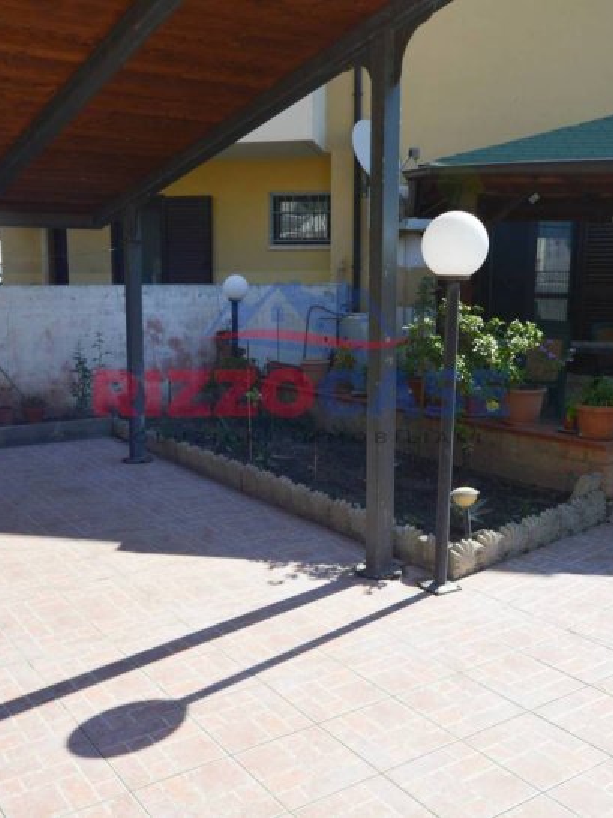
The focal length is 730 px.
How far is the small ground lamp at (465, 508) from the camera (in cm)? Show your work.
Endpoints: (474, 488), (465, 536)
Physical span ≈ 34.4 cm
Span in pixels = √((474 - 465)² + (536 - 488)²) = 49 px
Depth = focal length × physical span / span in pixels = 730 × 34.4 / 49 = 512.5 cm
